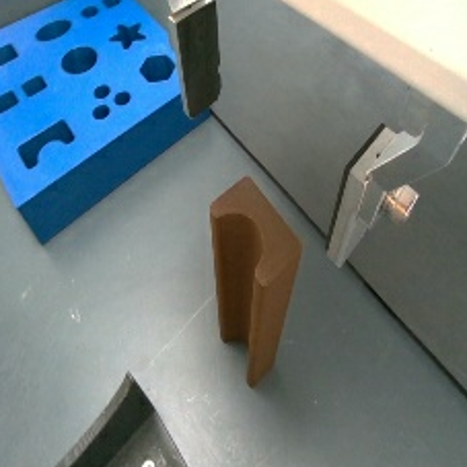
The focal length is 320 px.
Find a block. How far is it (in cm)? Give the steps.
Position in the image: (85, 89)
Opposite edges: (37, 13), (121, 181)
Apparent size = √((121 - 37)² + (181 - 13)²) = 188 px
Real size ≈ 23.1 cm
Depth = focal length × real size / apparent size = 320 × 23.1 / 188 = 39.3 cm
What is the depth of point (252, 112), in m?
0.388
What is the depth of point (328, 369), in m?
0.290
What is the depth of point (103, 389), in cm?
27.6
